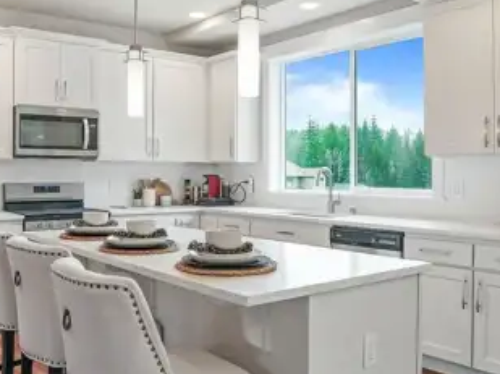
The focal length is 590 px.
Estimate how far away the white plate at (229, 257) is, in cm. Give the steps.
Edges: (184, 256), (263, 256)
True size ~ 27.0 cm
Size in pixels = 263 - 184 = 79 px
Depth = focal length * true size / size in pixels = 590 * 27.0 / 79 = 201.6 cm
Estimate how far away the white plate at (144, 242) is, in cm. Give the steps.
Edges: (103, 243), (175, 244)
True size ~ 30.7 cm
Size in pixels = sqrt((175 - 103)**2 + (244 - 243)**2) = 72 px
Depth = focal length * true size / size in pixels = 590 * 30.7 / 72 = 251.6 cm
